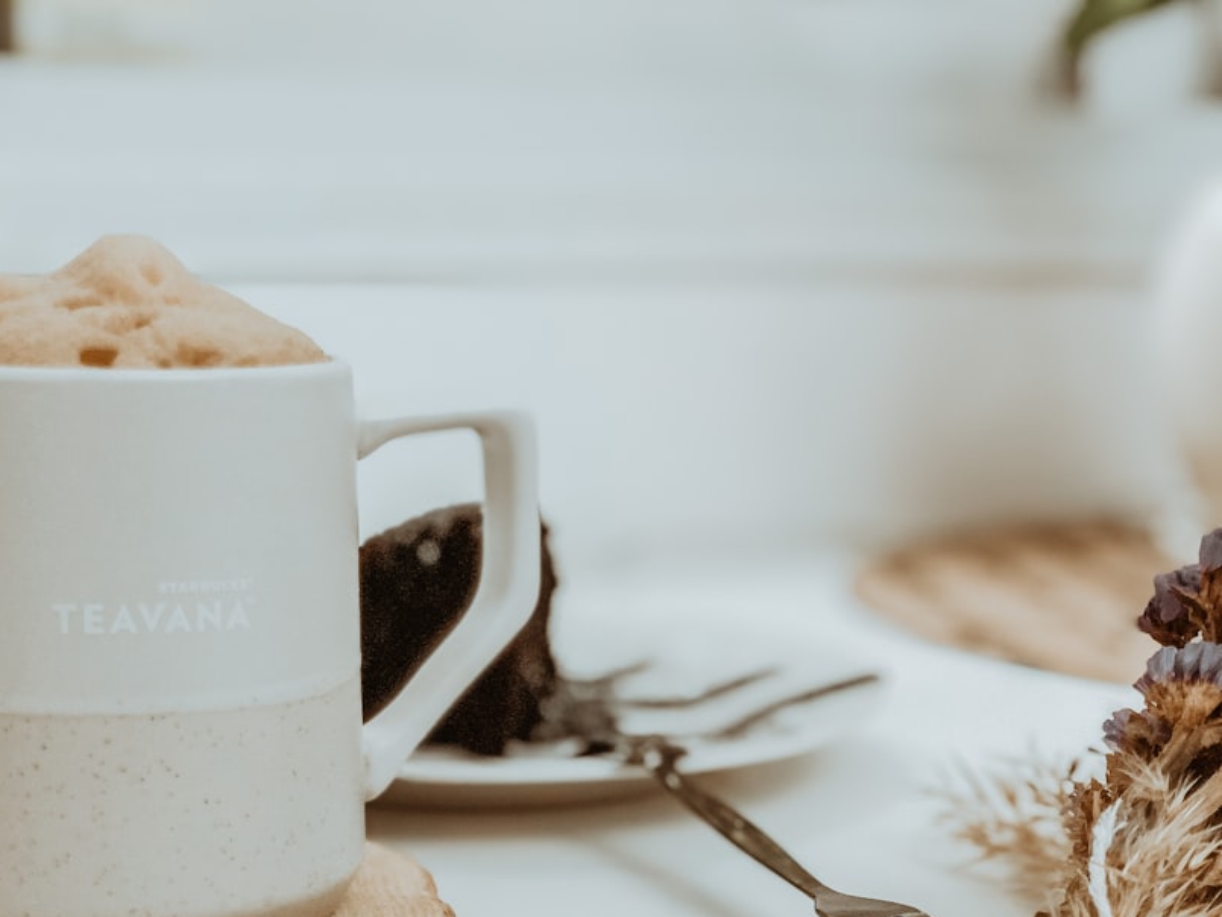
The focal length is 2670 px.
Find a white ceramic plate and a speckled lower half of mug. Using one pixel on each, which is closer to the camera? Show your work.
White ceramic plate: pixel (667, 673), depth ~ 68.0 cm
Speckled lower half of mug: pixel (108, 826), depth ~ 44.3 cm
Comparison: 44.3 < 68.0
Closer to the camera: speckled lower half of mug
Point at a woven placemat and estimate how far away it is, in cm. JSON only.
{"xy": [1028, 594], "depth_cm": 87.8}
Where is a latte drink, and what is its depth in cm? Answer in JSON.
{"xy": [131, 621], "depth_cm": 44.1}
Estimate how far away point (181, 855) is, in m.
0.447
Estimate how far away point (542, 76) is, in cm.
96.1
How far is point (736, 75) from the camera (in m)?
0.996
